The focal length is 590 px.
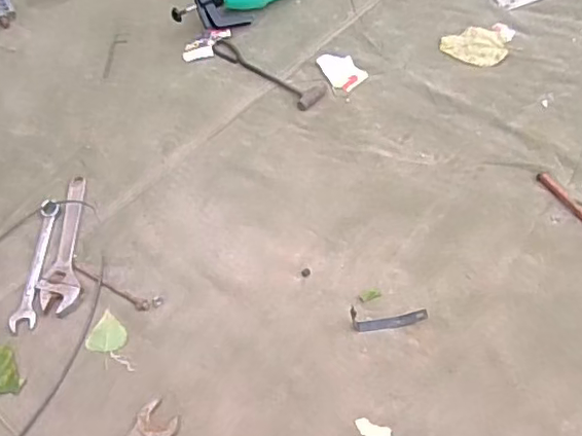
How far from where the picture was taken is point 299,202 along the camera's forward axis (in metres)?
1.005

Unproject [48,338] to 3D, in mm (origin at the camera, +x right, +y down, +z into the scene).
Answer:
(-360, 179, 879)

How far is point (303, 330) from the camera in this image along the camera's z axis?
87.2 centimetres

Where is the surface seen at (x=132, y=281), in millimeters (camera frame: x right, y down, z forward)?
(-249, 99, 927)

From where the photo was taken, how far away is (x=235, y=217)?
3.278 feet

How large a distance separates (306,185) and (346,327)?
271 mm

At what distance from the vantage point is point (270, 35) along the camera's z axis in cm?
128.7

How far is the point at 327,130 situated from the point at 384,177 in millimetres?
152

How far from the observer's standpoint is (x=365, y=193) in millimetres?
1006

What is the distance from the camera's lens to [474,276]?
0.914 meters

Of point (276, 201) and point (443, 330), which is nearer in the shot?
point (443, 330)

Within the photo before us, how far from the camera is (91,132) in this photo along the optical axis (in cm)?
112.1

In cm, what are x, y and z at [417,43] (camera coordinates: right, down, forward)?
(26.6, -36.5, 124.0)

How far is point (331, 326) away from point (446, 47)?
68.0 centimetres

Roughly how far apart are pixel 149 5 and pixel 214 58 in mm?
226

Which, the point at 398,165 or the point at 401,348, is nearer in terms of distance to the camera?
the point at 401,348

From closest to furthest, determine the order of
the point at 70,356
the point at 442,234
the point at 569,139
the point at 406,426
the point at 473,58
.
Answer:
1. the point at 406,426
2. the point at 70,356
3. the point at 442,234
4. the point at 569,139
5. the point at 473,58

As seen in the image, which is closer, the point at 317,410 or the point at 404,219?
the point at 317,410

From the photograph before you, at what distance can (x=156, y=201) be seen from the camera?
1.020 metres

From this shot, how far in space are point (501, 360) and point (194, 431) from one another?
1.422 ft

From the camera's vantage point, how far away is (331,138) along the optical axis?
3.572 feet

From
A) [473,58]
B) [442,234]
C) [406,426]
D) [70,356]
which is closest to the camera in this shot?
[406,426]

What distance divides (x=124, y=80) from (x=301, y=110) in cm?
36.8
